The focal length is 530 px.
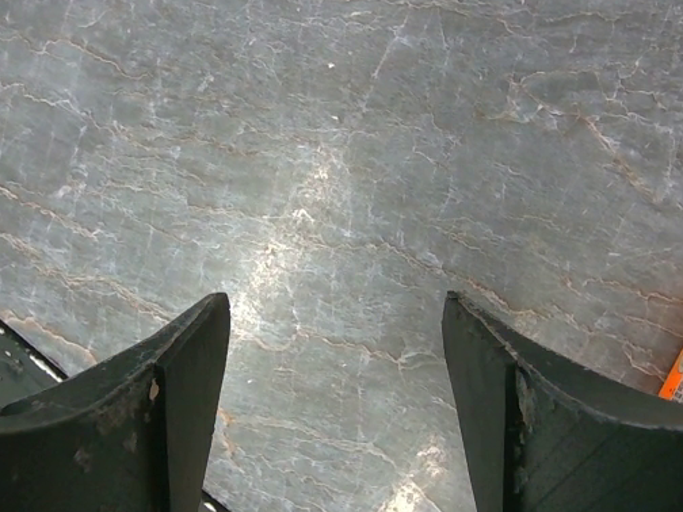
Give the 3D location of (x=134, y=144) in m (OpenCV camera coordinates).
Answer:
(-0.111, -0.060, 0.283)

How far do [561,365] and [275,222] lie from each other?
18.8 cm

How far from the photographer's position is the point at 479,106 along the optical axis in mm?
241

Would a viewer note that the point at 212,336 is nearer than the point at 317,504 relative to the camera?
Yes

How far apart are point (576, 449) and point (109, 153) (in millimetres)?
280

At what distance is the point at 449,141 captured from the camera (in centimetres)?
24.4

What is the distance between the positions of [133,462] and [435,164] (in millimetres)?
195

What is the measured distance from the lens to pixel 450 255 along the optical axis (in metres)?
0.245

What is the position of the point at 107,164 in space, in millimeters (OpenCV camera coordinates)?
(-127, -50, 286)

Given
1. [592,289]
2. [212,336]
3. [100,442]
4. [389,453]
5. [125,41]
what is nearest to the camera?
[100,442]

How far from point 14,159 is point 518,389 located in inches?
12.34

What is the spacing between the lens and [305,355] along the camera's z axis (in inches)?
10.32

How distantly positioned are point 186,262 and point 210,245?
16mm

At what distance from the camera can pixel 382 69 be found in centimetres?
25.1

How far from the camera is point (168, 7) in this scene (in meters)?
0.277

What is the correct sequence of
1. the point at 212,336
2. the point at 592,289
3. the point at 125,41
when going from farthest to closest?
the point at 125,41 > the point at 592,289 > the point at 212,336

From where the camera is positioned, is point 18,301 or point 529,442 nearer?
point 529,442

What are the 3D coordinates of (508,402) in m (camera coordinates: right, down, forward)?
(0.030, 0.026, 0.095)

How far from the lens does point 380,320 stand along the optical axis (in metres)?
0.253

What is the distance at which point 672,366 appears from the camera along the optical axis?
0.737ft

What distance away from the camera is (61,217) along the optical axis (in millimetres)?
294

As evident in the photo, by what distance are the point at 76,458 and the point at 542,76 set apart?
9.22 inches

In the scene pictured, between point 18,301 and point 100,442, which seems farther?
point 18,301
